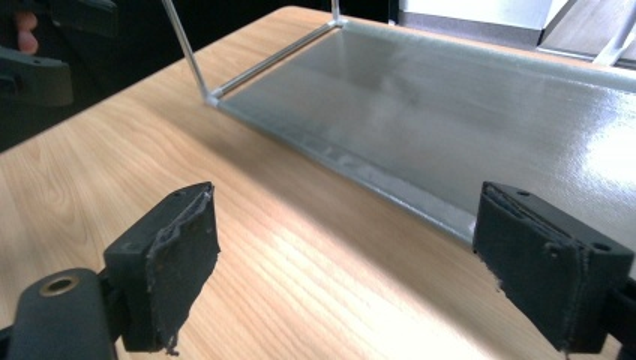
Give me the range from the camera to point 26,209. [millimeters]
350 millimeters

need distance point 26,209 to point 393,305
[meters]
0.392 meters

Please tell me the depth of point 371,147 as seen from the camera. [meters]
0.325 meters

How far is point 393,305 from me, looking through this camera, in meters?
0.220 meters

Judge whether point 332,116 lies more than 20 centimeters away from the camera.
yep

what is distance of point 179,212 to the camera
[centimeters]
7.8 centimeters

